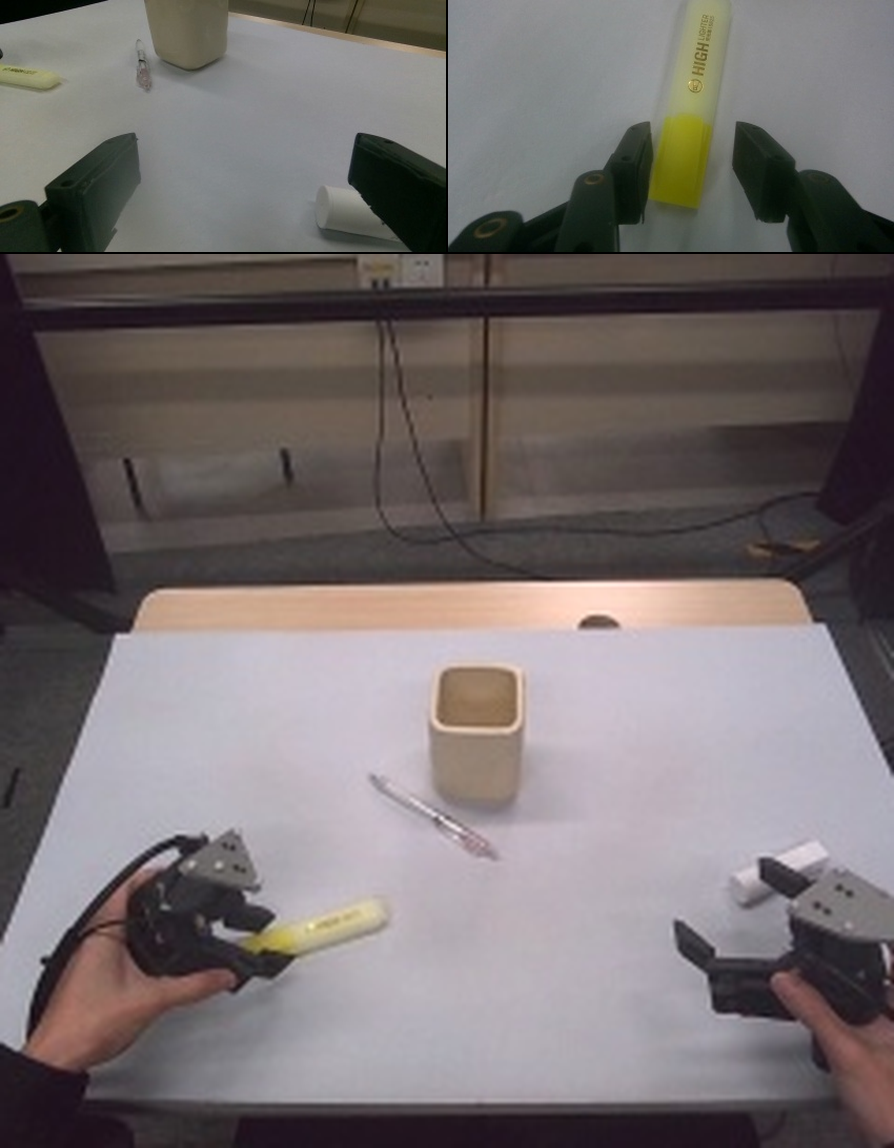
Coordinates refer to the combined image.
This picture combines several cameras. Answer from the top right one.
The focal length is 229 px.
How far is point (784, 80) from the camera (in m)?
0.139
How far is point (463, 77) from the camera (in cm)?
12.5
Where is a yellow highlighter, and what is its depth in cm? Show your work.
Position in the image: (695, 99)
Edge pixels: (667, 97), (717, 105)
Span in the image = sqrt((717 - 667)^2 + (105 - 97)^2) = 51 px
Real span ≈ 2.8 cm
Distance = focal length * real span / span in the image = 229 * 2.8 / 51 = 12.6 cm
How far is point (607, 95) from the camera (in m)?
0.128
